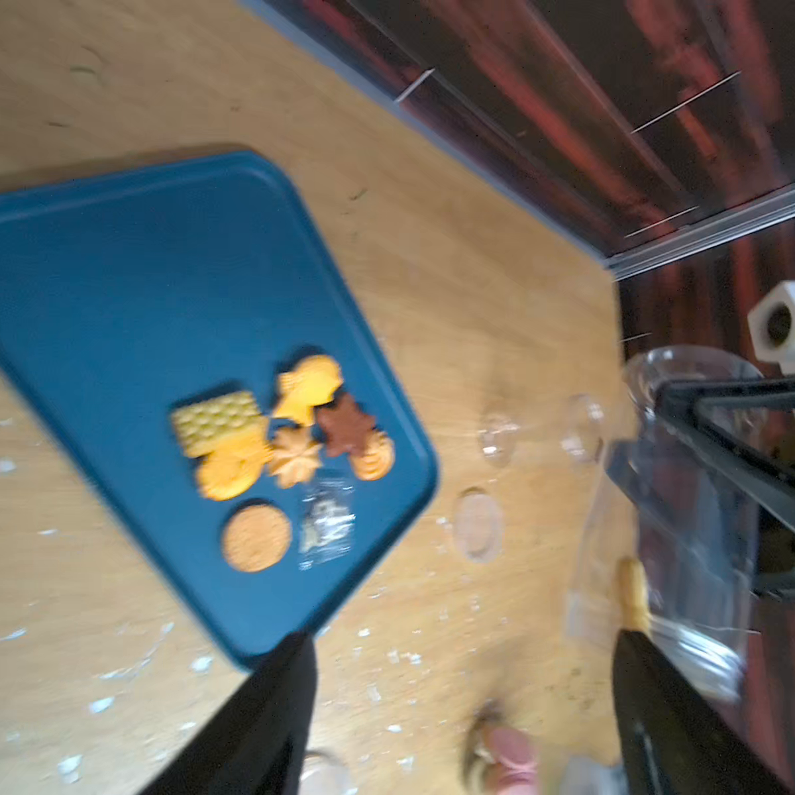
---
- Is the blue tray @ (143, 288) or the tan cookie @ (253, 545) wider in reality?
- the blue tray
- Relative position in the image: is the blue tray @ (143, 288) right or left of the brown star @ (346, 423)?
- left
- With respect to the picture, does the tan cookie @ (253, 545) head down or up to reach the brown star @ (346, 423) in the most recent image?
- up
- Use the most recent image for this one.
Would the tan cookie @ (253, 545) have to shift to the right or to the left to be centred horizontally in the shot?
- right
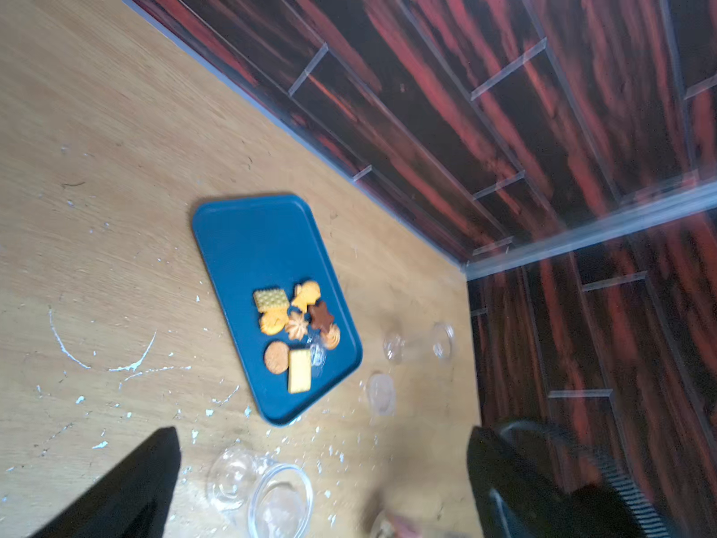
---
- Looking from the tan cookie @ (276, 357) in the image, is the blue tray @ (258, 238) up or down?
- up
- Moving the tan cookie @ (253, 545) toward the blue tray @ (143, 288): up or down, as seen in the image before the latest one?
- up
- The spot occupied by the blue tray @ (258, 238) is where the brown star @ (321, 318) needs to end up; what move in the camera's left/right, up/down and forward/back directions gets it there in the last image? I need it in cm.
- 9.8 centimetres to the left / 12.0 centimetres up / 1.5 centimetres back
